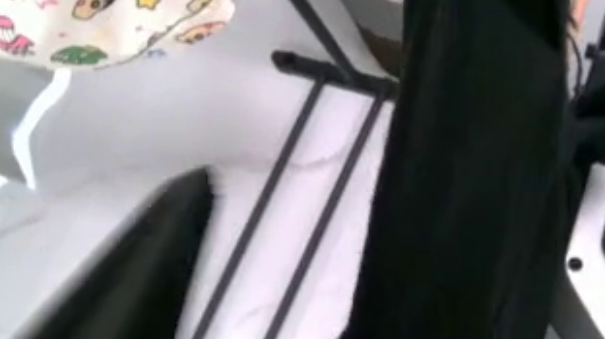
Prompt: What's the range from the camera to the point at (363,82)?
Response: 4.1 ft.

Prompt: Is the point at (33,105) less than 9 ft out from the lens? Reply YES or NO.
Response: YES.

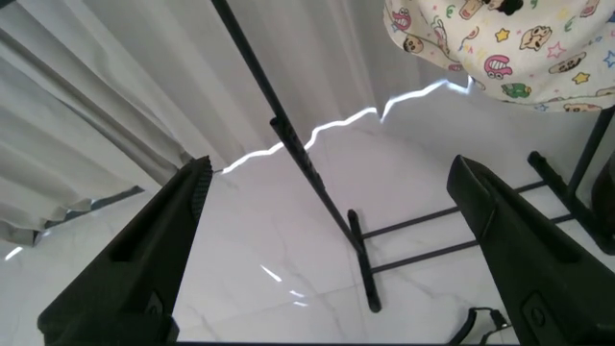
Prompt: What's the range from the camera to the point at (162,22)?
Response: 3.7 ft.

Prompt: Is the point at (22,54) less than 7 ft out from the lens? Reply YES or NO.
Response: YES.

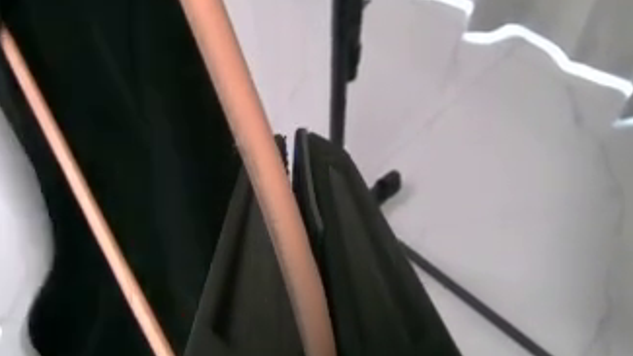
Prompt: What's the range from the camera to the point at (478,59)?
Response: 5.2 ft.

Prompt: Is the point at (437,41) less than 8.8 ft out from the lens? Reply YES or NO.
Response: YES.

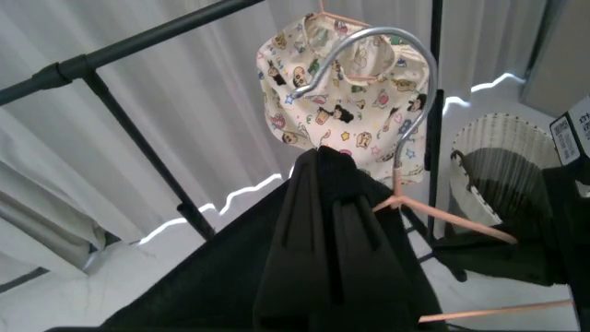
Prompt: What's the range from the camera to the point at (98,261)?
Response: 5.4 ft.

Prompt: Is the point at (548,82) less than 2 ft out from the lens? Reply YES or NO.
Response: NO.

